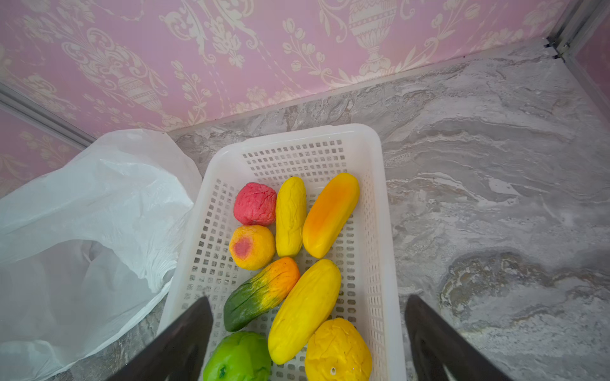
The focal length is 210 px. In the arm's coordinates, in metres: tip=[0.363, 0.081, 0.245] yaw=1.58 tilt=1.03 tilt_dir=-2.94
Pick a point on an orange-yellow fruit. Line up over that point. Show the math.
Orange-yellow fruit: pixel (253, 241)
Going straight down, the gripper lands at: (357, 315)
Error right in the picture ≈ -0.129 m
Error up in the picture ≈ 0.087 m
Picture right, in the arm's axes = (cos(yaw), sin(yaw)) = (cos(1.58), sin(1.58)) = (-0.009, 1.000)
Picture up, in the arm's axes = (-sin(yaw), cos(yaw)) = (-1.000, -0.009)
Move = error right × picture right + error up × picture up = -0.129 × (-0.009, 1.000) + 0.087 × (-1.000, -0.009) = (-0.086, -0.130) m
New position = tip + move = (0.363, 0.081) + (-0.086, -0.130) = (0.277, -0.049) m
Length of the move = √((-0.086)² + (-0.130)²) = 0.156 m
Lined up already (within 0.02 m)? 0.156 ≥ 0.02, so no
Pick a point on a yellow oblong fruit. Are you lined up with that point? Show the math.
Yellow oblong fruit: pixel (333, 207)
Going straight down, the gripper lands at: (357, 315)
Error right in the picture ≈ -0.012 m
Error up in the picture ≈ 0.125 m
Picture right, in the arm's axes = (cos(yaw), sin(yaw)) = (cos(1.58), sin(1.58)) = (-0.009, 1.000)
Picture up, in the arm's axes = (-sin(yaw), cos(yaw)) = (-1.000, -0.009)
Move = error right × picture right + error up × picture up = -0.012 × (-0.009, 1.000) + 0.125 × (-1.000, -0.009) = (-0.125, -0.013) m
New position = tip + move = (0.363, 0.081) + (-0.125, -0.013) = (0.238, 0.068) m
Length of the move = √((-0.125)² + (-0.013)²) = 0.126 m
Lined up (within 0.02 m)? 0.126 ≥ 0.02, so no
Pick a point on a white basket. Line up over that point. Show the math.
White basket: pixel (312, 154)
Going straight down, the gripper lands at: (357, 315)
Error right in the picture ≈ -0.034 m
Error up in the picture ≈ 0.199 m
Picture right, in the arm's axes = (cos(yaw), sin(yaw)) = (cos(1.58), sin(1.58)) = (-0.009, 1.000)
Picture up, in the arm's axes = (-sin(yaw), cos(yaw)) = (-1.000, -0.009)
Move = error right × picture right + error up × picture up = -0.034 × (-0.009, 1.000) + 0.199 × (-1.000, -0.009) = (-0.199, -0.036) m
New position = tip + move = (0.363, 0.081) + (-0.199, -0.036) = (0.164, 0.045) m
Length of the move = √((-0.199)² + (-0.036)²) = 0.202 m
Lined up already (within 0.02 m)? 0.202 ≥ 0.02, so no
